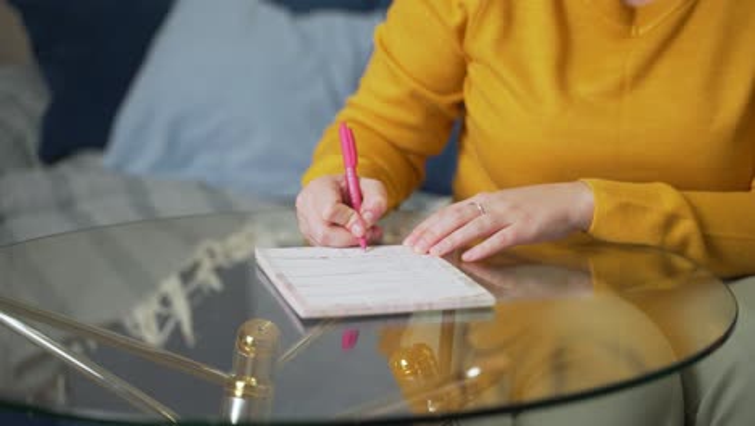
Input: What distance is the notepad at pixel x=368, y=281 from the camera at? Measure in meters.
Output: 1.28 m
Input: What's the range from the camera to the pen clip at pixel x=347, y=146? Measure in meters.
Output: 1.45 m
Input: Looking at this photo, what's the depth of the pink pen at pixel x=350, y=171? Measure in meters.
Output: 1.44 m
